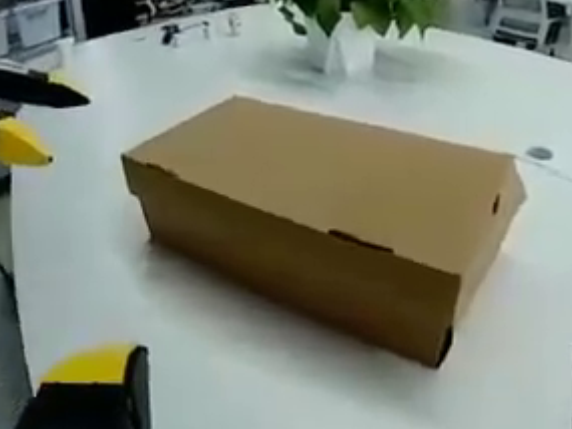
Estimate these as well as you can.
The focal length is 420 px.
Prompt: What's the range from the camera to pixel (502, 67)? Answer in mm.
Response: ~798 mm

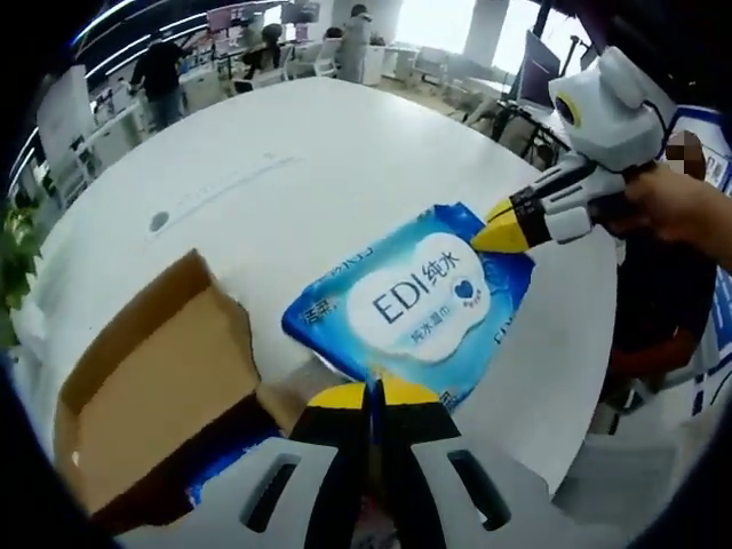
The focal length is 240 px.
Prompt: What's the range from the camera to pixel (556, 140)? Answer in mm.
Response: ~401 mm

